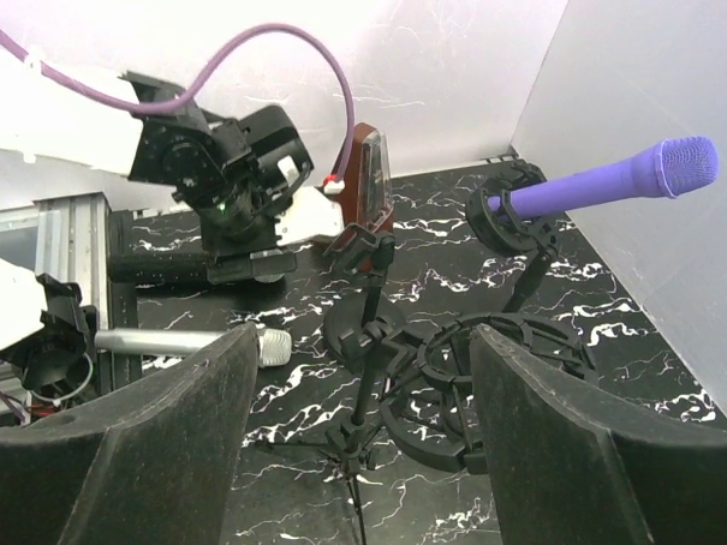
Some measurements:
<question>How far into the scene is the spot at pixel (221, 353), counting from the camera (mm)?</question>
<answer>It's 116 mm away.</answer>
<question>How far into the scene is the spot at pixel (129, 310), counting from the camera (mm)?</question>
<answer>It's 621 mm away.</answer>
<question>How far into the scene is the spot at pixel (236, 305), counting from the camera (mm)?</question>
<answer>It's 642 mm away.</answer>
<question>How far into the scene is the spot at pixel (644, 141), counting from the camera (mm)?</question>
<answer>It's 661 mm away.</answer>
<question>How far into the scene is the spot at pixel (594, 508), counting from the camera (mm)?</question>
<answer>It's 68 mm away.</answer>
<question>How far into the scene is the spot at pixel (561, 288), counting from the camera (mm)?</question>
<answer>It's 720 mm away.</answer>
